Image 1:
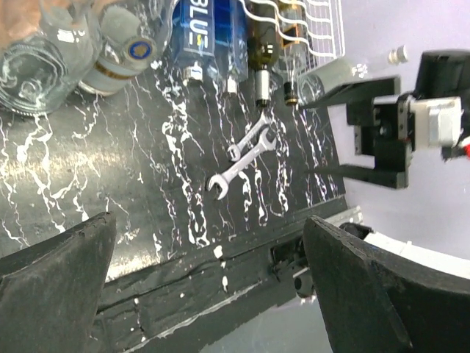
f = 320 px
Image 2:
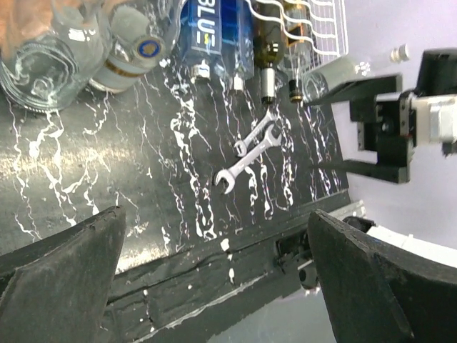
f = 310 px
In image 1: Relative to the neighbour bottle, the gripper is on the right.
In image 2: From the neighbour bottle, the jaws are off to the right as seen in the photo.
